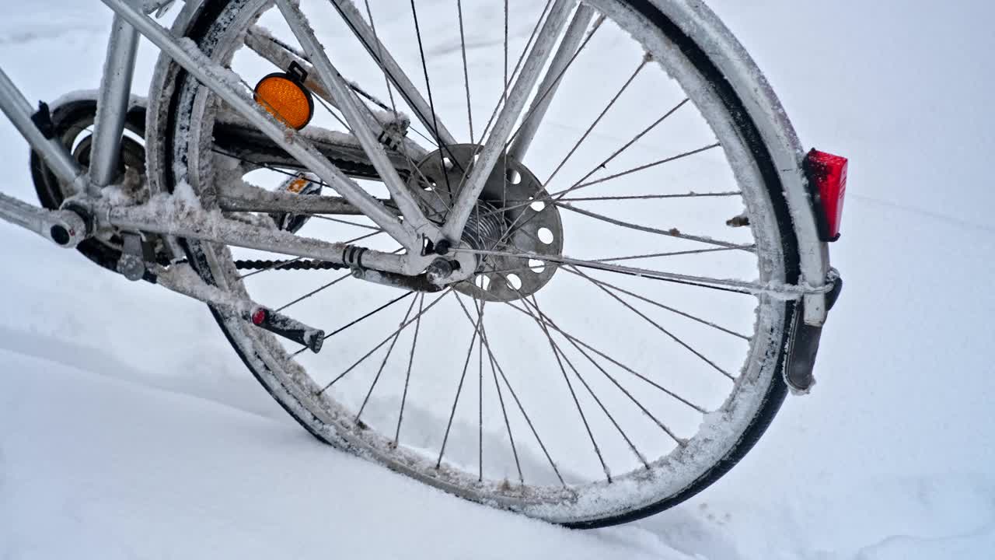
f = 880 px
**How long is the red reflector at (829, 187), measured along its longest visible side? A rough figure will do.**
3 inches

**how far away is the orange reflector at (286, 99) from the camera in this shot
A rough figure will do.**
34 inches

**Taking depth into account, what's the distance between the red reflector at (829, 187) and the orange reflector at (286, 99)? A rough figure will do.**
20 inches

**Work out how far the red reflector at (829, 187) is from the camera's viewpoint. A rough figure will do.**
26 inches

